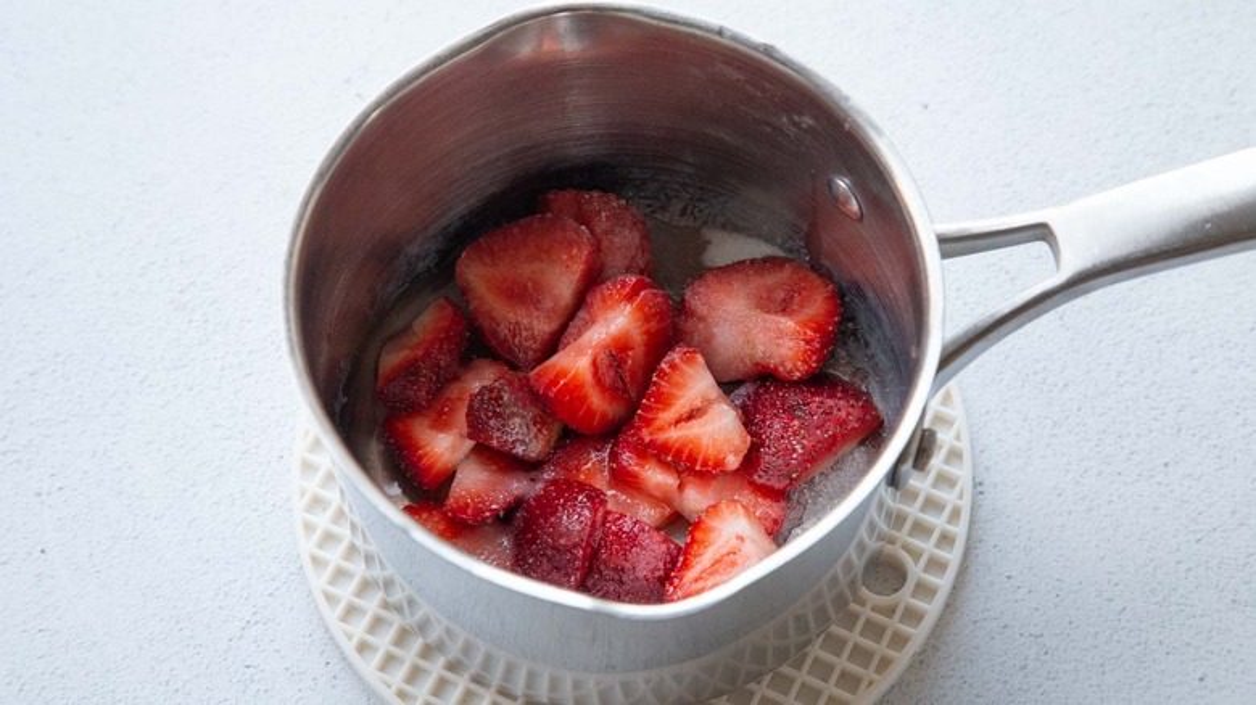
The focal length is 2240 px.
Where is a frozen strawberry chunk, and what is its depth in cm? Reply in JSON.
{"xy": [760, 319], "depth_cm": 54.6}
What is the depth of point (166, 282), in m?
0.59
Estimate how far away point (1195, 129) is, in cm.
61.3
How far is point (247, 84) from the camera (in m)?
0.61
